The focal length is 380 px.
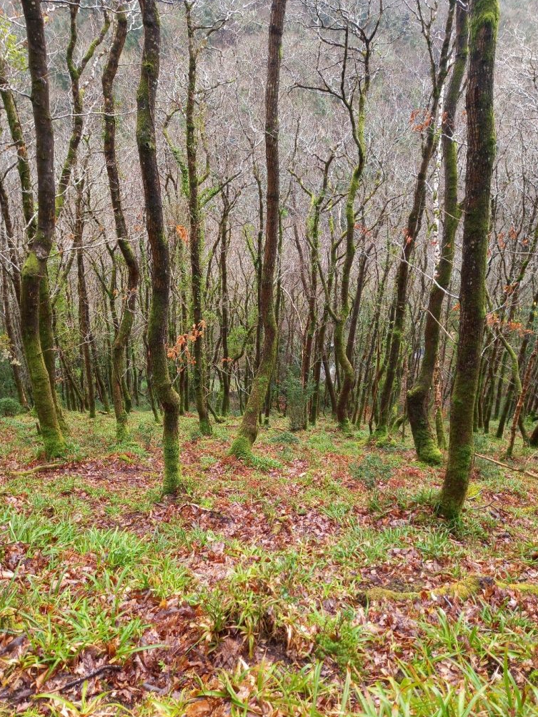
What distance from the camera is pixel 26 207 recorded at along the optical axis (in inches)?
370

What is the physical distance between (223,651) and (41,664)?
48.2 inches

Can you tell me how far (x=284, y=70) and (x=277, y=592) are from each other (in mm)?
19546

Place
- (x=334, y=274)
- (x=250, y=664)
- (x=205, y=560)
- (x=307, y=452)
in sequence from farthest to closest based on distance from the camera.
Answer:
(x=334, y=274)
(x=307, y=452)
(x=205, y=560)
(x=250, y=664)

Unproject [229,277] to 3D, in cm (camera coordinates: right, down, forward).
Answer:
(-271, -563, 2611)

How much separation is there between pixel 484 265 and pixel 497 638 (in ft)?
12.8

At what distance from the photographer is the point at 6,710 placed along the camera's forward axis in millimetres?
2207

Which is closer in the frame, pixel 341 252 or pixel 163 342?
pixel 163 342

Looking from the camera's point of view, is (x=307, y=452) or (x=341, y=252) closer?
(x=307, y=452)

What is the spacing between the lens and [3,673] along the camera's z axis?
2433 mm

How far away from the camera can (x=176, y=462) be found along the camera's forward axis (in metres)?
6.45

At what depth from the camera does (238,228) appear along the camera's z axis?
2313 centimetres

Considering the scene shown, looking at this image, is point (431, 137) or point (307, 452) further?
point (307, 452)

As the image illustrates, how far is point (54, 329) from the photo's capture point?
1811 centimetres

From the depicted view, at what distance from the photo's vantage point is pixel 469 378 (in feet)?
16.6

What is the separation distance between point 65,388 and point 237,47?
22.0 meters

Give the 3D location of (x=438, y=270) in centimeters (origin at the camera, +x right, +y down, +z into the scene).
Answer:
(408, -212, 912)

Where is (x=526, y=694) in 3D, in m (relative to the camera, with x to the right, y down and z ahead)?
(1.53, 1.99, 2.26)

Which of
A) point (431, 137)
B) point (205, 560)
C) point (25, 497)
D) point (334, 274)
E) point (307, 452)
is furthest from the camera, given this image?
point (334, 274)

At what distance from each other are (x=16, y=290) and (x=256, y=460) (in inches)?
483

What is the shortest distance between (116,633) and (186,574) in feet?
3.66

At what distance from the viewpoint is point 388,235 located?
1741cm

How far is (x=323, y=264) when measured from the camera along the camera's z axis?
24388 millimetres
